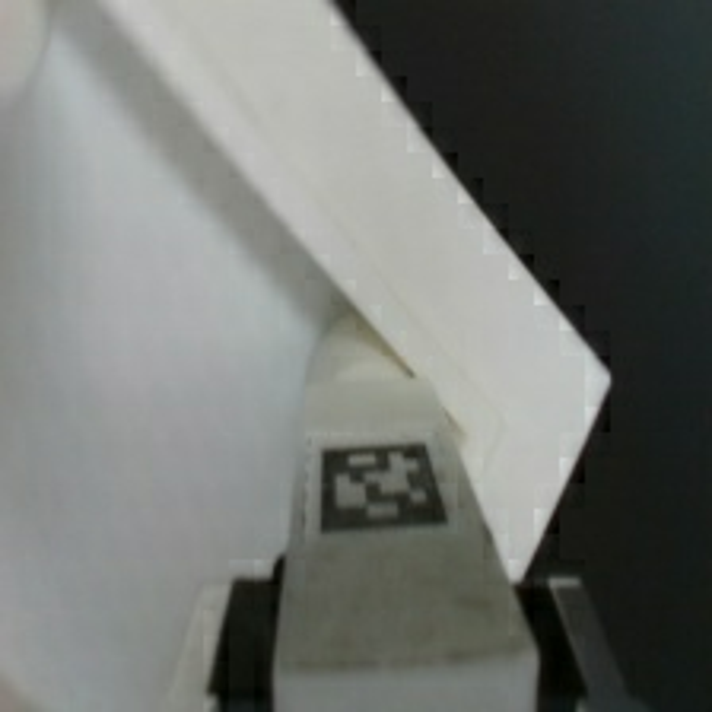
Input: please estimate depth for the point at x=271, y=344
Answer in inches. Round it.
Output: 6 in
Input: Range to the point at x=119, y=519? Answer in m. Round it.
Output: 0.15 m
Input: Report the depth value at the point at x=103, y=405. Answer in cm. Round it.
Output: 15 cm
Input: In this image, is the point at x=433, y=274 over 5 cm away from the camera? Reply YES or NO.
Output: YES
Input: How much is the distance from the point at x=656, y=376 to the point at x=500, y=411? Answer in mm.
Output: 69 mm
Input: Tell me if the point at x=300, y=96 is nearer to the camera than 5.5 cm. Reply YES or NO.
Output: NO
